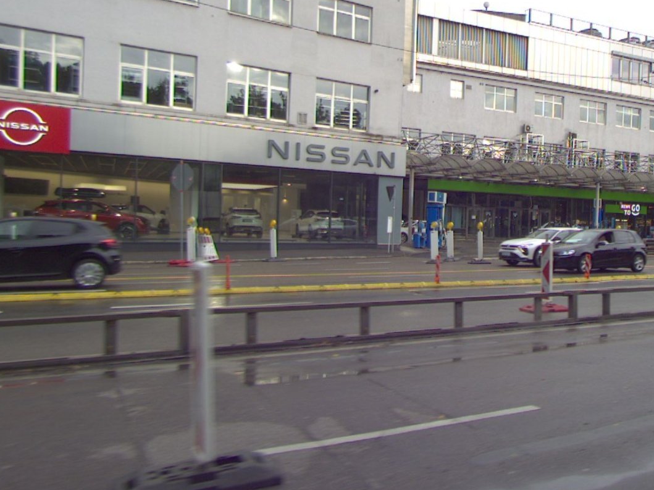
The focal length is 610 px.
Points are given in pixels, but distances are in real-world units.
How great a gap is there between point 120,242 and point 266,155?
594 inches

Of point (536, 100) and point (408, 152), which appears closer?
point (408, 152)

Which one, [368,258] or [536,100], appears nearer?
[368,258]

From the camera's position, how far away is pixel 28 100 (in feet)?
78.7

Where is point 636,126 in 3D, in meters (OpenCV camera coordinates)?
(27.36, -10.14, 50.17)

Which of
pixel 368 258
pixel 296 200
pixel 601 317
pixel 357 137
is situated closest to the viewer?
pixel 601 317

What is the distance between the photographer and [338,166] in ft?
98.1

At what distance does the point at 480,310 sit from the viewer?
10286 millimetres

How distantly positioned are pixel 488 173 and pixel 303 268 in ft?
93.6

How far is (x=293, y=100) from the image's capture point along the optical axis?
28685mm

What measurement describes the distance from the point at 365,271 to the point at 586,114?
1592 inches

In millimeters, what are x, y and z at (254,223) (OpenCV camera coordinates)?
(-3746, -1136, 33282)

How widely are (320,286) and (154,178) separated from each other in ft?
110

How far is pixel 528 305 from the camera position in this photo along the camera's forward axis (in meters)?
10.8

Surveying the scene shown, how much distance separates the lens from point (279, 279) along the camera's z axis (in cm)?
1361

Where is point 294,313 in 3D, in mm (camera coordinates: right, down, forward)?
(-490, 1070, 10085)

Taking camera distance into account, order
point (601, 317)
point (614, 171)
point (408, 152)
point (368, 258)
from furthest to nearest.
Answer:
point (614, 171) → point (408, 152) → point (368, 258) → point (601, 317)

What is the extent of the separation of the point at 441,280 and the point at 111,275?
25.1 feet

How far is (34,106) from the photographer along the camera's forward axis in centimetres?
2409

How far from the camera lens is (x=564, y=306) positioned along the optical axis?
960cm

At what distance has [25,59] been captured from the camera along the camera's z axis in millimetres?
26411

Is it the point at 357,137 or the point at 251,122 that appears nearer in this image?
the point at 251,122

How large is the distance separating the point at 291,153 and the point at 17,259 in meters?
16.8
